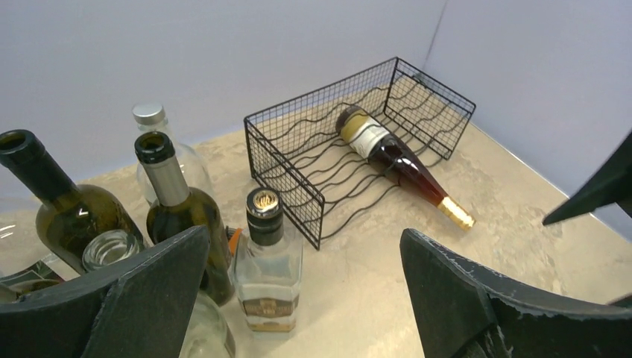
[request] Farther one, pixel 58,212 or pixel 125,183?
[reply] pixel 125,183
[request] Where along the depth axis is pixel 156,338, counting from the camera? (in cm)
[reply] 10.0 centimetres
[request] Depth reading at pixel 267,208? (in cm)
[reply] 24.2 centimetres
[request] ok so pixel 408,72 and pixel 314,286, which one is further away from the camera in this shot
[reply] pixel 408,72
